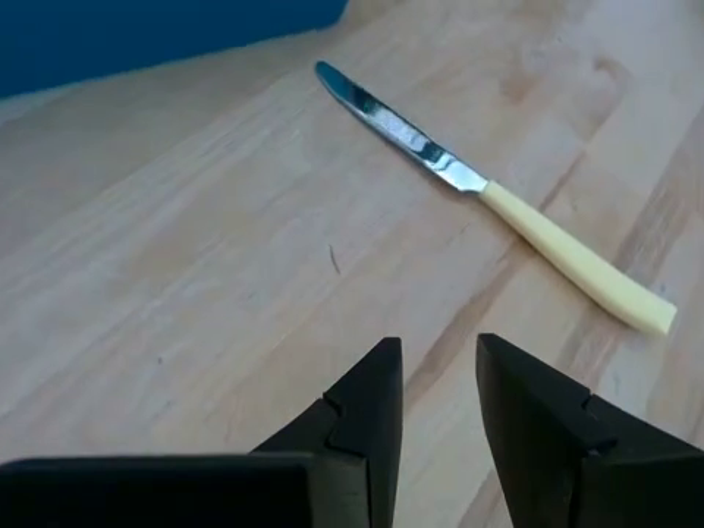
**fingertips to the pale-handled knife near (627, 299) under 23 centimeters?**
Yes.

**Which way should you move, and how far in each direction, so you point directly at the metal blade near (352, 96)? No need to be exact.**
Just 3 centimeters left and 6 centimeters up.

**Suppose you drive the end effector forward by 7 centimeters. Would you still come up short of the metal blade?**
Yes.

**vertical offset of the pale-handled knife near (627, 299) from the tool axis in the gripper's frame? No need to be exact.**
Shift 4 centimeters down.

